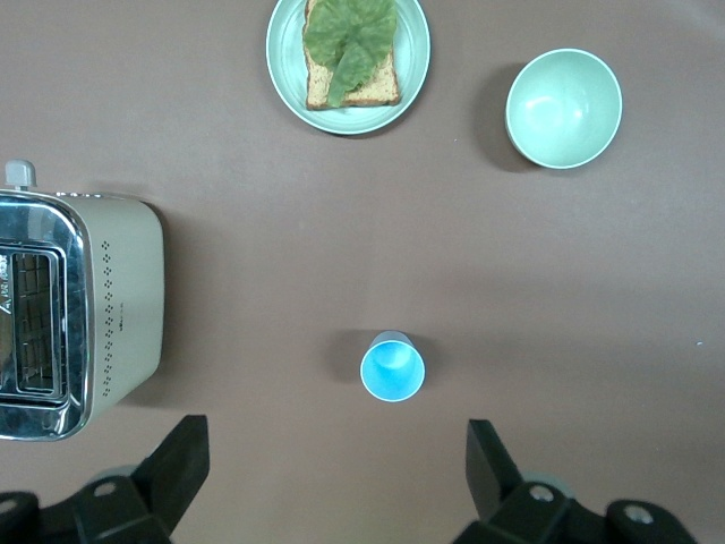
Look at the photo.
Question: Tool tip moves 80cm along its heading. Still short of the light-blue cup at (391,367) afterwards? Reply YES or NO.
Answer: NO

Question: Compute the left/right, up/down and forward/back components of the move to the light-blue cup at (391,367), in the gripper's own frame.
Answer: right by 4.4cm / down by 9.9cm / forward by 42.6cm

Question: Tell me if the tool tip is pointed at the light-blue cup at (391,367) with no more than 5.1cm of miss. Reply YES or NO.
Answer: NO

